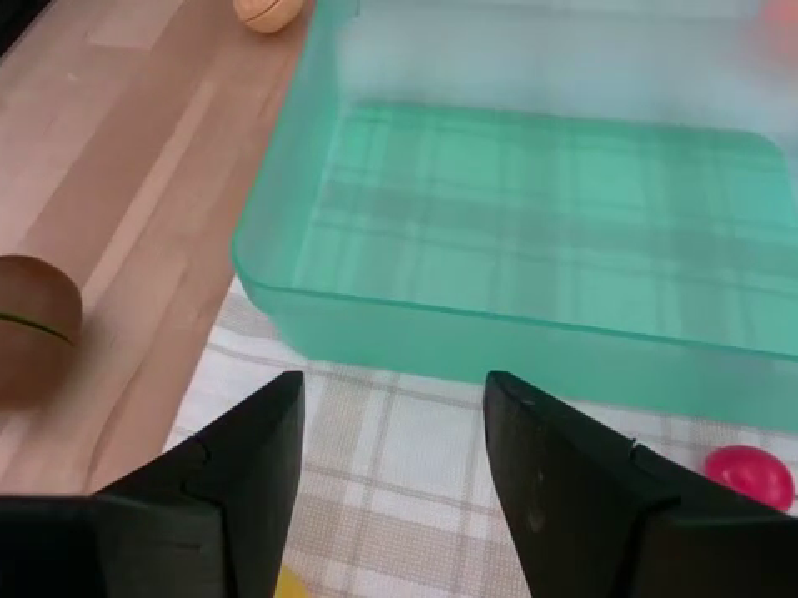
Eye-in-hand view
Seen from the wrist camera, should the robot steer its gripper right or left to retreat from the red berry?

Left

If this photo were flipped top-to-bottom, on which side of centre would the red berry be: right or left?

Right

